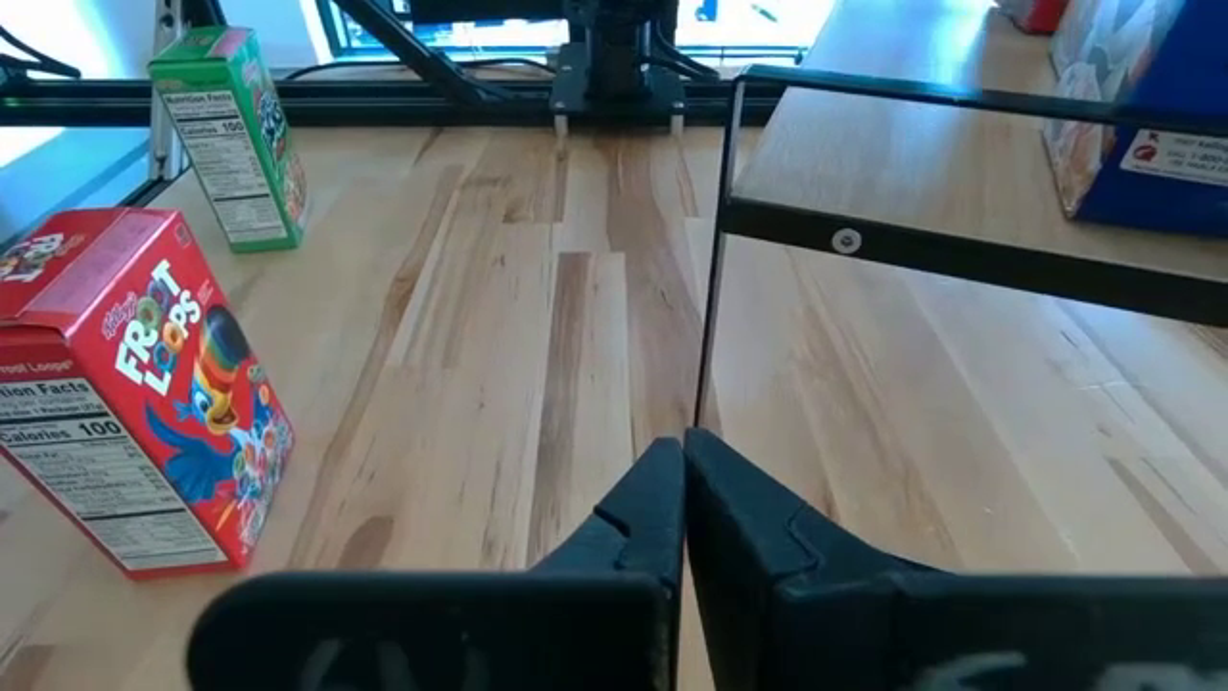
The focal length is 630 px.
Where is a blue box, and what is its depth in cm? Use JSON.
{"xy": [1140, 48], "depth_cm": 14.6}
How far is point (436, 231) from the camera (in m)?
0.441
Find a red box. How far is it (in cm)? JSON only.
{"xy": [146, 434], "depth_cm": 19.5}
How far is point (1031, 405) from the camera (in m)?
0.315
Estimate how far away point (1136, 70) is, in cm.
14.5
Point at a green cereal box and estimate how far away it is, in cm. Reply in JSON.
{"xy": [212, 77], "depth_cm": 34.5}
